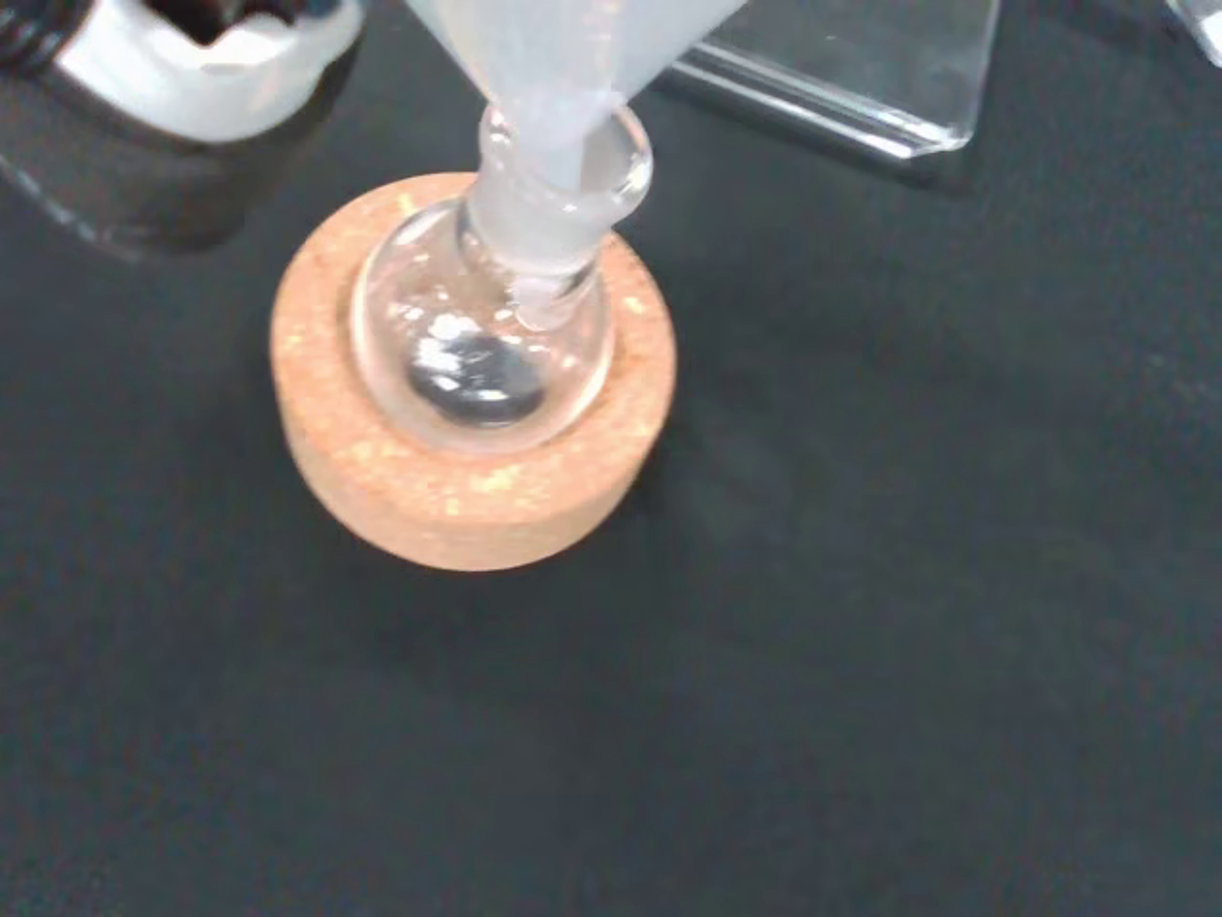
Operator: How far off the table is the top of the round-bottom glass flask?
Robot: approximately 9.1 cm
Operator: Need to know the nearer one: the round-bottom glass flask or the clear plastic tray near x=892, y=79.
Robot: the round-bottom glass flask
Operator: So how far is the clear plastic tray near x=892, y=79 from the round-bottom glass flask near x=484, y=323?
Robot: approximately 16.0 cm
